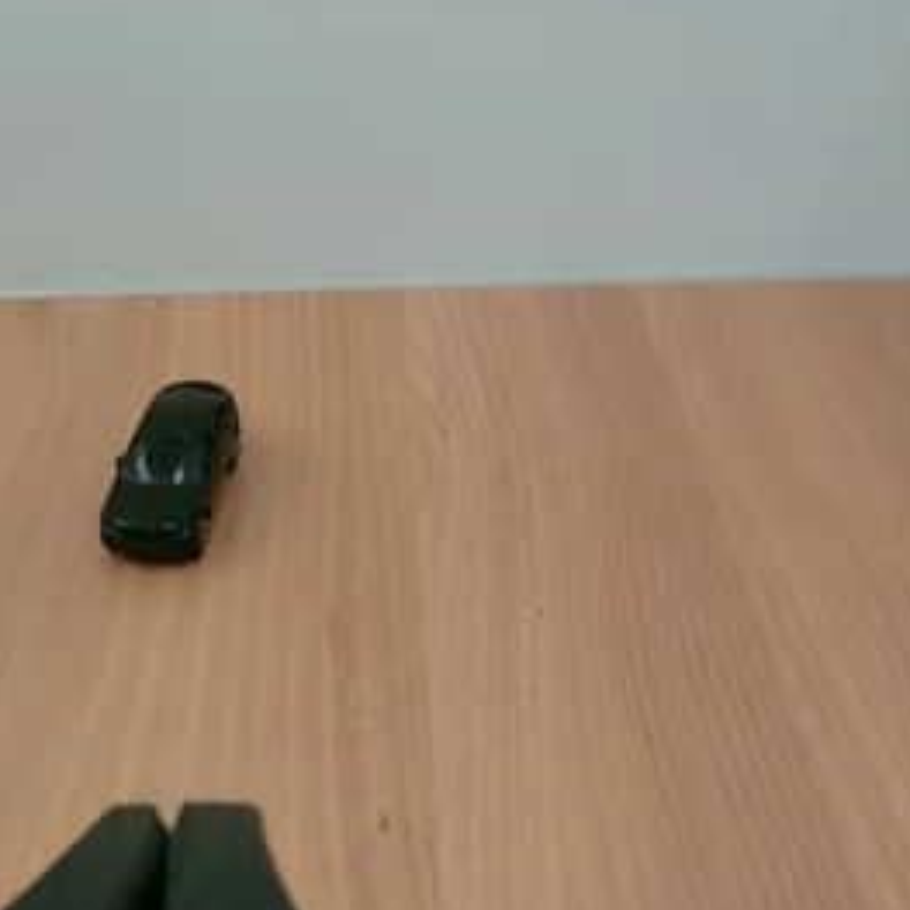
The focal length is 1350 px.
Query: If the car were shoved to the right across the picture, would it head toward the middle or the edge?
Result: The middle
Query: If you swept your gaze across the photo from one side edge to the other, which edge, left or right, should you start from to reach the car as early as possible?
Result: Left
